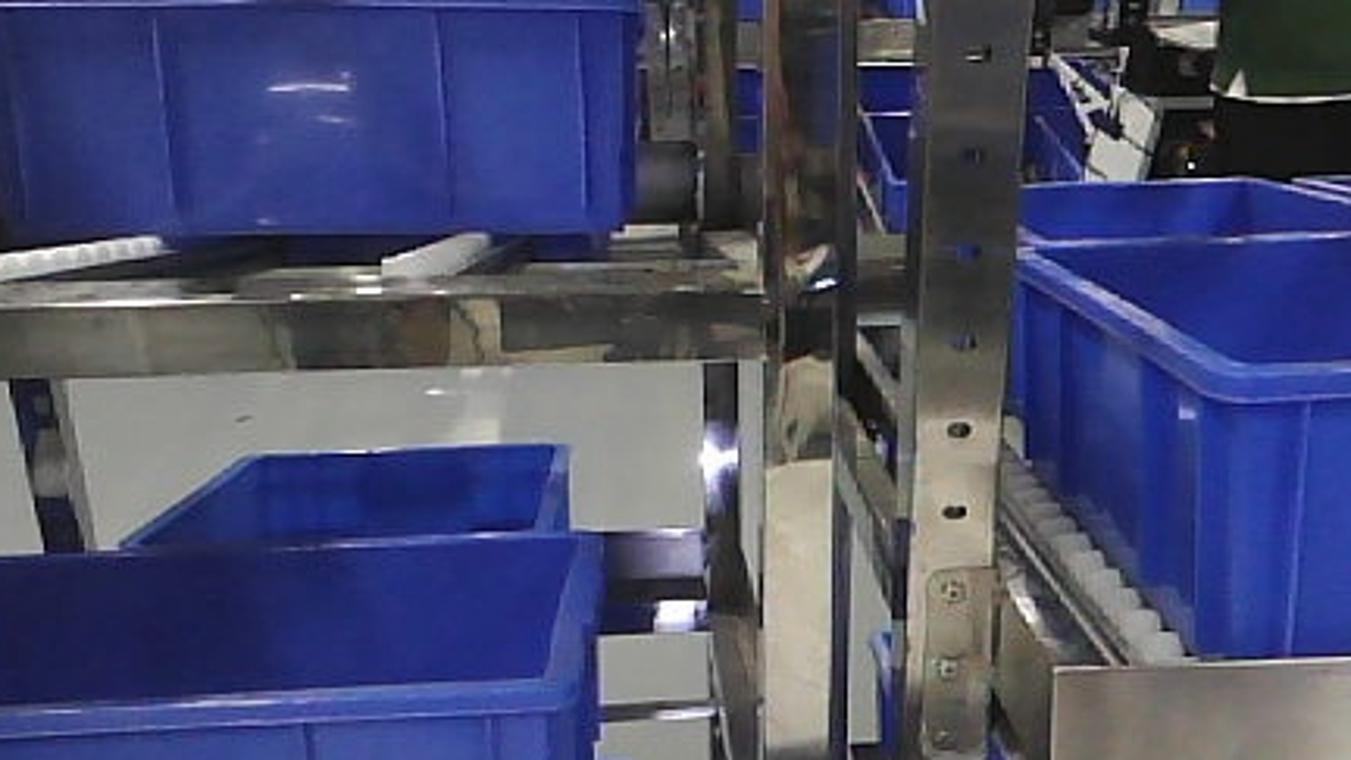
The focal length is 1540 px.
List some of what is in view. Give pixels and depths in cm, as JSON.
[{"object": "large blue bin right shelf", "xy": [1283, 442], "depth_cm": 73.8}, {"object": "stainless steel shelf rack", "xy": [911, 717], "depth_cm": 90.2}, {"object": "blue bin upper left shelf", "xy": [95, 111], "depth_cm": 110.2}, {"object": "blue bin", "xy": [414, 492], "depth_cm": 158.4}]
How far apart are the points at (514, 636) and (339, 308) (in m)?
0.456
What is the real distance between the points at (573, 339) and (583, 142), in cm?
42.1
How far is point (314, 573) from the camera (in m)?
1.152
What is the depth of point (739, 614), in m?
1.600
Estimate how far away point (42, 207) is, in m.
1.122
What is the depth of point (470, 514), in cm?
158.5
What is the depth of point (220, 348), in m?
0.751
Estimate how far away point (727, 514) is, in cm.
167.8
